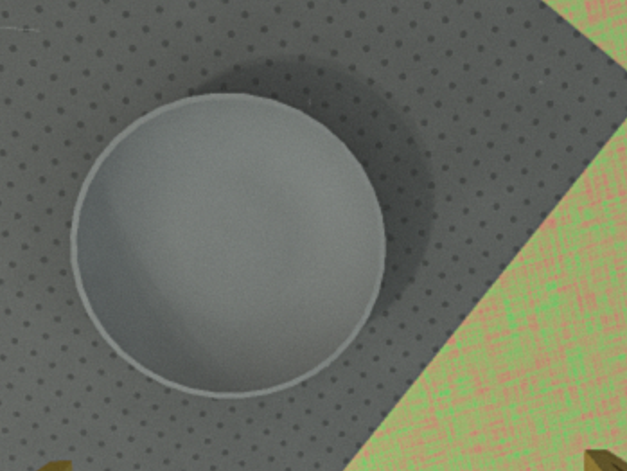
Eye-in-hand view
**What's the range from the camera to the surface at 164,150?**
approx. 13.2 inches

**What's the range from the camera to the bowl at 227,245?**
approx. 14.1 inches

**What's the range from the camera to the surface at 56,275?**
approx. 14.2 inches

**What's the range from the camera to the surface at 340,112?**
approx. 13.7 inches

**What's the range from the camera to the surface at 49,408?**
approx. 14.9 inches

